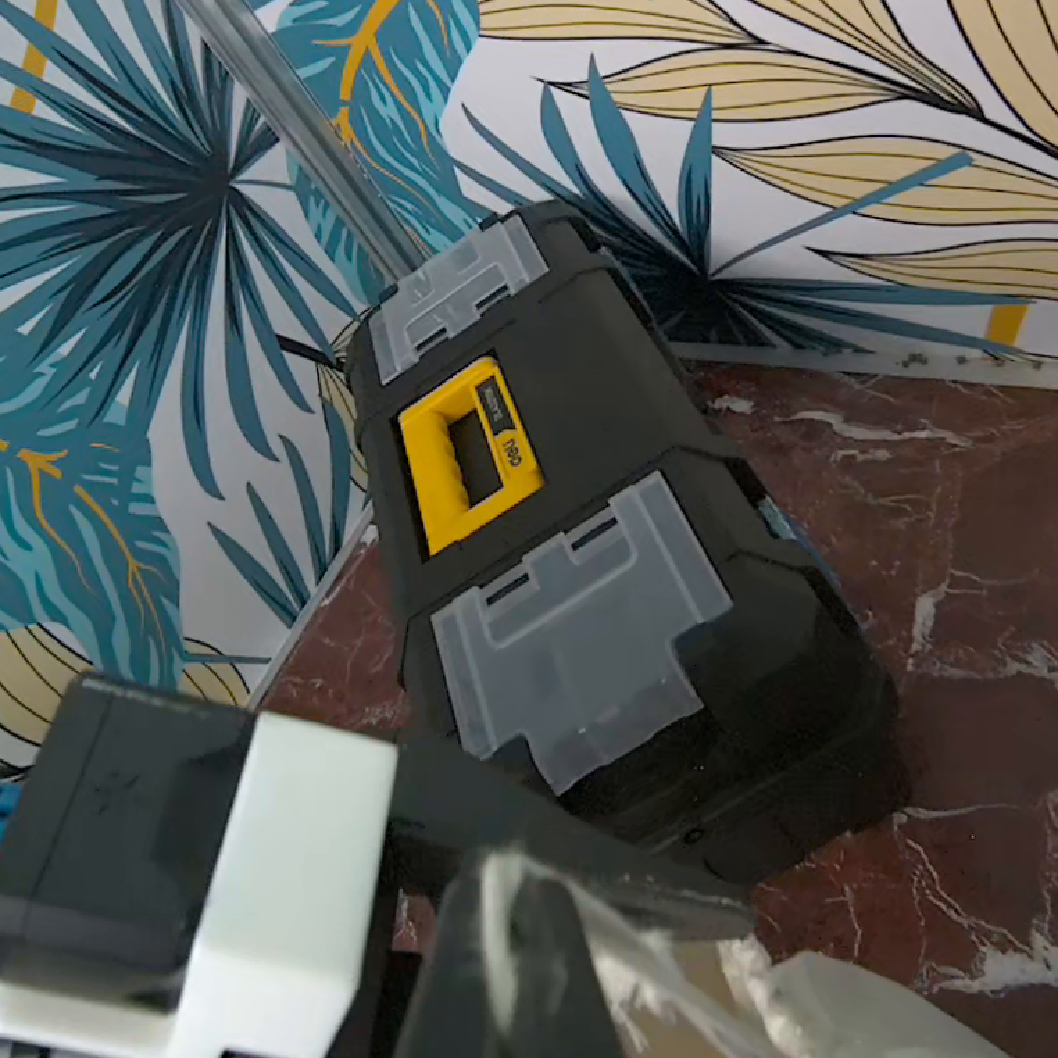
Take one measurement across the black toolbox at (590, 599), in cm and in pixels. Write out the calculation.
Physical span ≈ 41.0 cm
Edge pixels: (382, 300), (778, 871)
Span in pixels = √((778 - 382)² + (871 - 300)²) = 695 px
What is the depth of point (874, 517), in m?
0.582
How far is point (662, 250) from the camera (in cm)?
72.0
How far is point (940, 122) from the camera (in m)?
0.522
